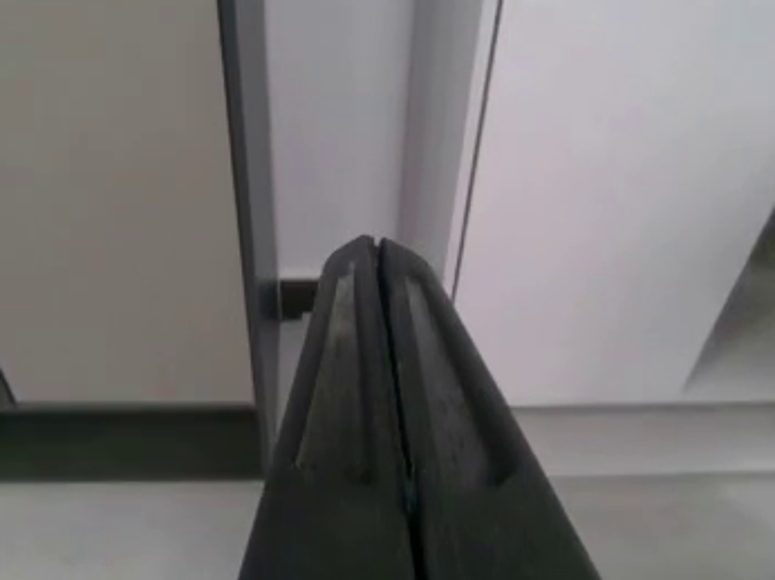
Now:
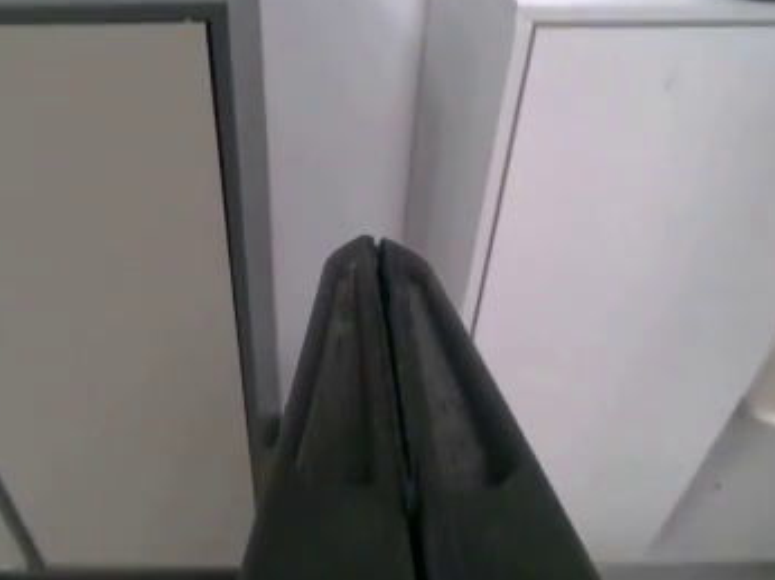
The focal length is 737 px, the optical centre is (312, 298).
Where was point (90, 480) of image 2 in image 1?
[60, 271]
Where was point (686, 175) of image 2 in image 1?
out of view
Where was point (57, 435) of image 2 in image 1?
[19, 200]
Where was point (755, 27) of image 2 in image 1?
out of view
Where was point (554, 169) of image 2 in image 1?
out of view
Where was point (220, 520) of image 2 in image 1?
[207, 334]
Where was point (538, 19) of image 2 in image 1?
out of view
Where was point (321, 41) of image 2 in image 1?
out of view
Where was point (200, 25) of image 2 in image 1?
out of view
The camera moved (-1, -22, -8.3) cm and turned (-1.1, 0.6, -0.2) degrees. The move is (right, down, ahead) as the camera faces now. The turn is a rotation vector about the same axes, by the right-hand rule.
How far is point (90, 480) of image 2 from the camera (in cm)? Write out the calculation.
Same point in image 1: (60, 271)
Lens distortion: small
With the camera's turn undone = (60, 271) rotated by (1.1, -0.6, 0.2) degrees = (51, 256)
Disparity in y = 256 - 480 = -224 px
Pixels from centre = 256 - 298 = -42 px
Depth = (focal length × move down - pixels from centre × move ahead) / disparity = (737 × (-22) - (-42) × (-8.3)) / (-224) = (-16214 - 348.6) / (-224) = -16562.6 / (-224) = 73.9 cm
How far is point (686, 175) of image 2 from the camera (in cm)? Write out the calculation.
Same point in image 1: out of view, so can't triangulate
Estimated depth ≈ 50.6 cm
